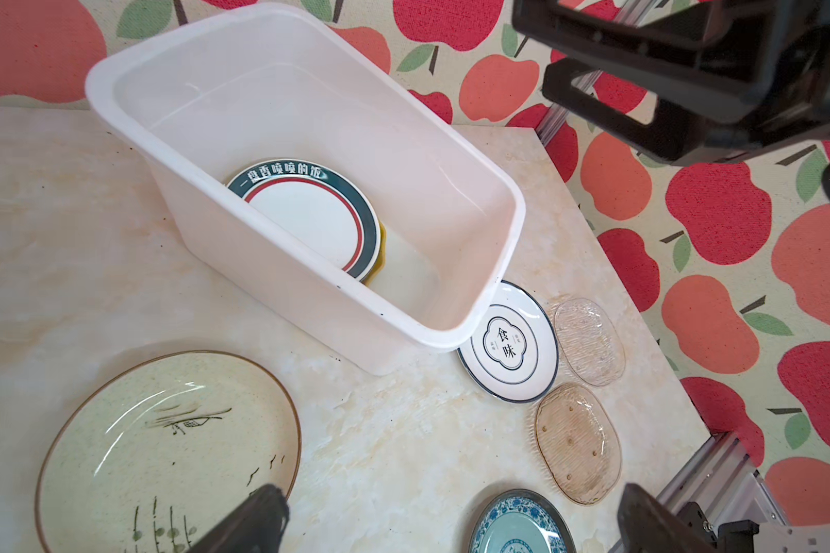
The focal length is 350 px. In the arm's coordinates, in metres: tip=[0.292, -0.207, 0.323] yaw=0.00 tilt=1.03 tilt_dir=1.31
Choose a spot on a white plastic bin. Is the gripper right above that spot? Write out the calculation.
White plastic bin: at (246, 86)
Going straight down, the gripper lands at: (322, 510)
Gap right in the picture ~ -0.150 m
Gap up in the picture ~ 0.364 m
Picture right, in the arm's axes = (cos(yaw), sin(yaw)) = (cos(0.00), sin(0.00)) = (1.000, 0.000)
Picture up, in the arm's axes = (-sin(yaw), cos(yaw)) = (0.000, 1.000)
Move = gap right * picture right + gap up * picture up = -0.150 * (1.000, 0.000) + 0.364 * (0.000, 1.000) = (-0.150, 0.364) m
Target = tip + move = (0.292, -0.207) + (-0.150, 0.364) = (0.142, 0.157) m
Distance to move = sqrt((-0.150)**2 + 0.364**2) = 0.394 m
Lined up (within 0.02 m)? 0.394 >= 0.02, so no
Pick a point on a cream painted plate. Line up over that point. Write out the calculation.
Cream painted plate: at (187, 432)
Going straight down, the gripper lands at: (322, 510)
Gap right in the picture ~ -0.129 m
Gap up in the picture ~ 0.059 m
Picture right, in the arm's axes = (cos(yaw), sin(yaw)) = (cos(0.00), sin(0.00)) = (1.000, 0.000)
Picture up, in the arm's axes = (-sin(yaw), cos(yaw)) = (0.000, 1.000)
Move = gap right * picture right + gap up * picture up = -0.129 * (1.000, 0.000) + 0.059 * (0.000, 1.000) = (-0.129, 0.059) m
Target = tip + move = (0.292, -0.207) + (-0.129, 0.059) = (0.163, -0.148) m
Distance to move = sqrt((-0.129)**2 + 0.059**2) = 0.142 m
Lined up already (within 0.02 m)? 0.142 >= 0.02, so no
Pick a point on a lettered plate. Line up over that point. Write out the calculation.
Lettered plate: at (298, 191)
Going straight down, the gripper lands at: (322, 510)
Gap right in the picture ~ -0.089 m
Gap up in the picture ~ 0.333 m
Picture right, in the arm's axes = (cos(yaw), sin(yaw)) = (cos(0.00), sin(0.00)) = (1.000, 0.000)
Picture up, in the arm's axes = (-sin(yaw), cos(yaw)) = (0.000, 1.000)
Move = gap right * picture right + gap up * picture up = -0.089 * (1.000, 0.000) + 0.333 * (0.000, 1.000) = (-0.089, 0.333) m
Target = tip + move = (0.292, -0.207) + (-0.089, 0.333) = (0.203, 0.126) m
Distance to move = sqrt((-0.089)**2 + 0.333**2) = 0.345 m
Lined up already (within 0.02 m)? 0.345 >= 0.02, so no
